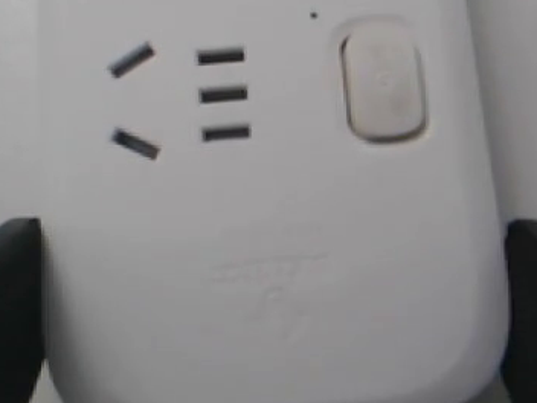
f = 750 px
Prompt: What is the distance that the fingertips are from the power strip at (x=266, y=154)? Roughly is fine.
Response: Estimated at 0.03 meters.

